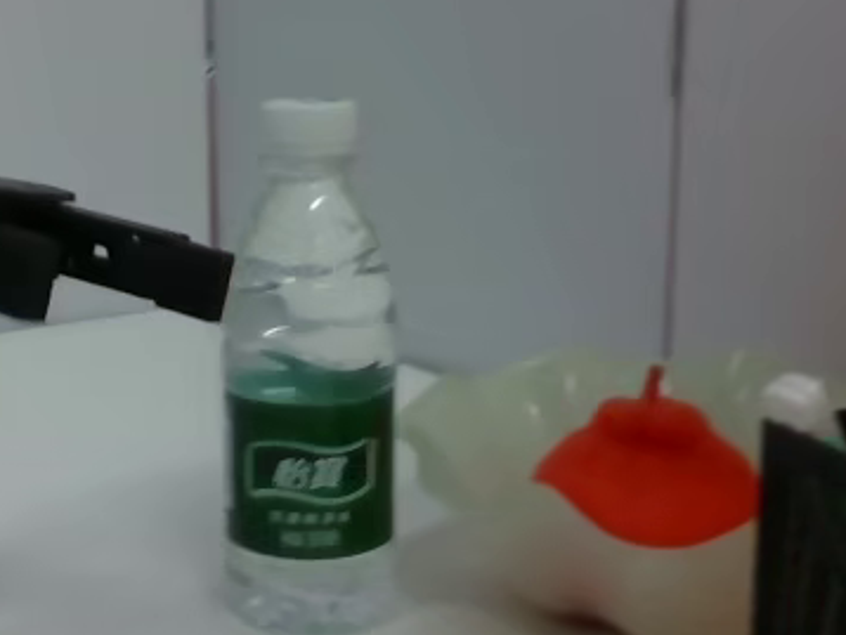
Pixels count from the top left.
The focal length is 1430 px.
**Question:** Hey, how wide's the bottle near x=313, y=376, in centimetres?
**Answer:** Approximately 5.8 cm.

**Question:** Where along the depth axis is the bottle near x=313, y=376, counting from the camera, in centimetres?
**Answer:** About 46.7 cm from the camera.

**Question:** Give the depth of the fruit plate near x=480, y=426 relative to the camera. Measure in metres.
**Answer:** Around 0.576 m.

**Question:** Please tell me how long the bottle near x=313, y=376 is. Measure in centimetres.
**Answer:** Approximately 17.8 cm.

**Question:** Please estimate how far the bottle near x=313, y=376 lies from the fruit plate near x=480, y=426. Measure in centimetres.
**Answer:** 13.5 cm

